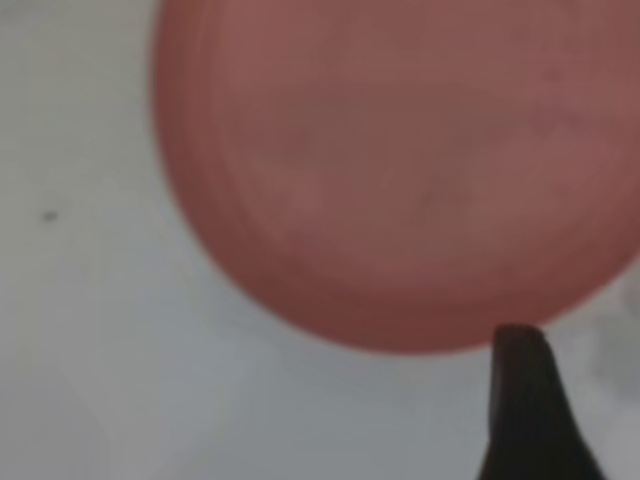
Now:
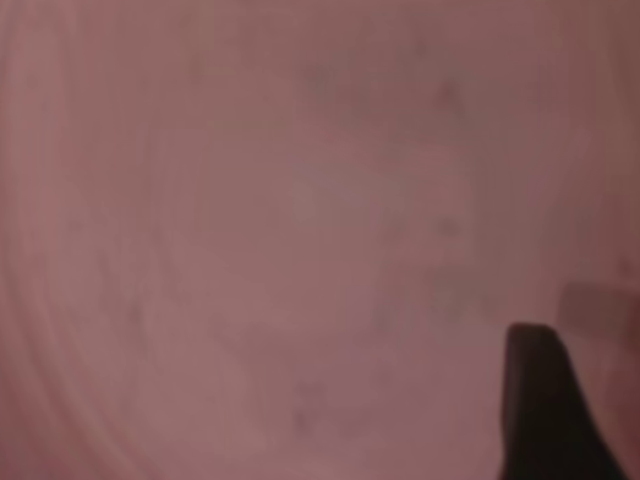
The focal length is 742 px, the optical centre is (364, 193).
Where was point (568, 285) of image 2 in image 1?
[622, 116]
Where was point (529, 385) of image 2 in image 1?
on the gripper
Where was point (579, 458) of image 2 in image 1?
on the gripper
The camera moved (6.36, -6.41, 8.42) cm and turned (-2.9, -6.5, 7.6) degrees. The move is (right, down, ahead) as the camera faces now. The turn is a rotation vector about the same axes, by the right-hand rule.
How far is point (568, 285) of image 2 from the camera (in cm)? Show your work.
In image 1: (622, 116)
Lens distortion: small
Without the rotation = (622, 116) rotated by (2.9, 6.5, -7.6) degrees = (707, 32)
Shift in y = 32 − 285 = -253 px
Pixels from centre = 32 − 193 = -161 px
Depth = (focal length × move down − pixels from centre × move ahead) ÷ shift = (742 × (-6.41) − (-161) × 8.42) ÷ (-253) = (-4756.22 − (-1355.62)) ÷ (-253) = -3400.6 ÷ (-253) = 13.4 cm
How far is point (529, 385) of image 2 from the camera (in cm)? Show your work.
In image 1: it moves with the camera, so can't triangulate
Depth by eye ≈ 10.3 cm
